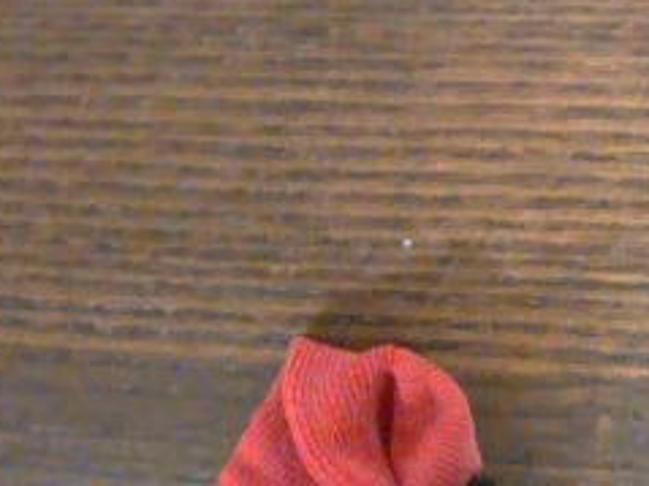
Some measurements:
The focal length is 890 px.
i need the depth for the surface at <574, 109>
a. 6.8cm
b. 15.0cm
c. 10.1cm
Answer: c
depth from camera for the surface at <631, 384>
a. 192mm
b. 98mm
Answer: b
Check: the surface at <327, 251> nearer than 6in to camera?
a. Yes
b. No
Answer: a
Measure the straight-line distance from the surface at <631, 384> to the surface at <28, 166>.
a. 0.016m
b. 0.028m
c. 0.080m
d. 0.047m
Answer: c
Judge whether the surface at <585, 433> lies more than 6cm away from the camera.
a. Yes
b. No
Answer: a
